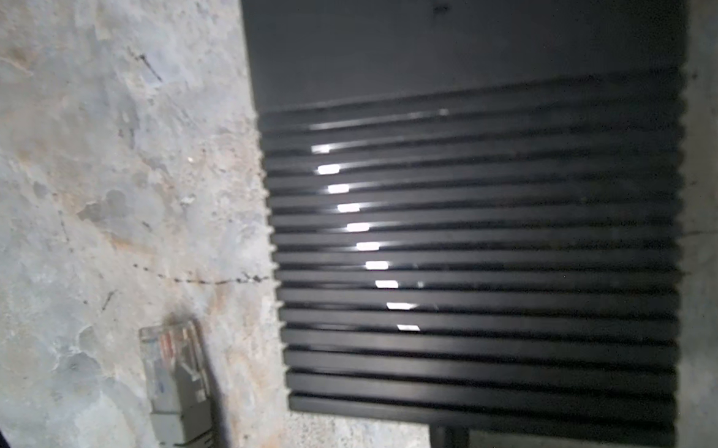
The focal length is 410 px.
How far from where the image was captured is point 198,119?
0.12m

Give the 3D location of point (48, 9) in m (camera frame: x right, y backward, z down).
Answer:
(-0.079, -0.131, -0.052)

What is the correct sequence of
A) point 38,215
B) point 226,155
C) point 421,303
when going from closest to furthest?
point 421,303 < point 226,155 < point 38,215

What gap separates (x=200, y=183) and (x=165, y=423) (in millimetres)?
61

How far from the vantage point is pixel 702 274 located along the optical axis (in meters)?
0.07

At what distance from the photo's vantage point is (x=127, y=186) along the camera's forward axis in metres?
0.13

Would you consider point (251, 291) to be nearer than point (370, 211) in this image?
No

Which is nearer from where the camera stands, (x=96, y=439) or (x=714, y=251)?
(x=714, y=251)

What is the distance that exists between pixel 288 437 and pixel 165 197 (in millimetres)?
69

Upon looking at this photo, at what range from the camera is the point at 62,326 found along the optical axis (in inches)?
6.01

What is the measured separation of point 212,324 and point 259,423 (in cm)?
2.9

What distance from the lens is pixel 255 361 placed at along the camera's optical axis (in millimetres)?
120

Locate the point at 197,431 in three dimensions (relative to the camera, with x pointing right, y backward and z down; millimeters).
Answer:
(-42, -123, 53)

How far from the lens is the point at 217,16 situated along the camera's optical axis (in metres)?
0.11

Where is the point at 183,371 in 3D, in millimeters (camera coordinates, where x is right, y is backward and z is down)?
(-45, -124, 38)

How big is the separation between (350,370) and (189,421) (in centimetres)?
7.3

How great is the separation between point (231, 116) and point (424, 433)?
0.09m

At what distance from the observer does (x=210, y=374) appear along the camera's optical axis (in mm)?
128

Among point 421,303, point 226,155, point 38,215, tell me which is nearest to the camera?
point 421,303

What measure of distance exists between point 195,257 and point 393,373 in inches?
2.97

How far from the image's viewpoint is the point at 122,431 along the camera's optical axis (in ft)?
0.49

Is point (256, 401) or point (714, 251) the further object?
point (256, 401)

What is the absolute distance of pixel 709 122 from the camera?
63 mm
